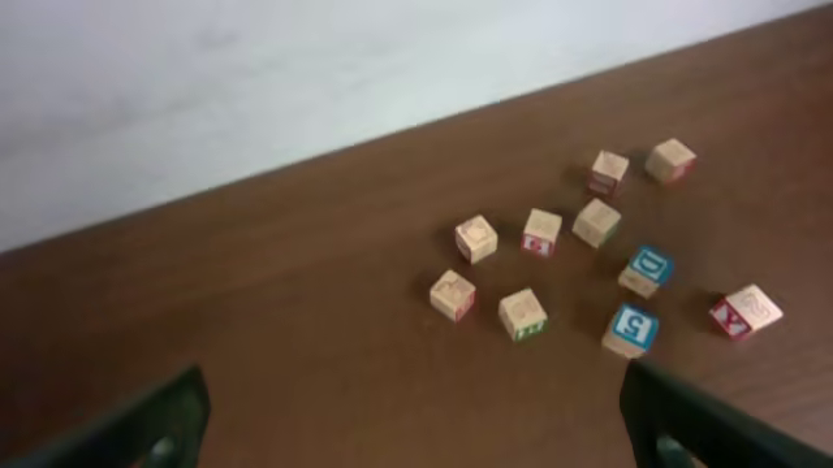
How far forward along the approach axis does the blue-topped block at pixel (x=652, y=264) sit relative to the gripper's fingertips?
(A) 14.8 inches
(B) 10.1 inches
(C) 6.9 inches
B
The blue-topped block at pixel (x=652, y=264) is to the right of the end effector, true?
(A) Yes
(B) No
A
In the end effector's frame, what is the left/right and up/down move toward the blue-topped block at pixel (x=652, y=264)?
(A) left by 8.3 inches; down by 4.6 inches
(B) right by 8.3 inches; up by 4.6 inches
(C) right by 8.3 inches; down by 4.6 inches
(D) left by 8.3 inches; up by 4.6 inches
C
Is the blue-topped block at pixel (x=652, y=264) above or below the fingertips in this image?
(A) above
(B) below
A
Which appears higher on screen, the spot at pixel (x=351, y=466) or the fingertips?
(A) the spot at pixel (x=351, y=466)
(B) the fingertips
B
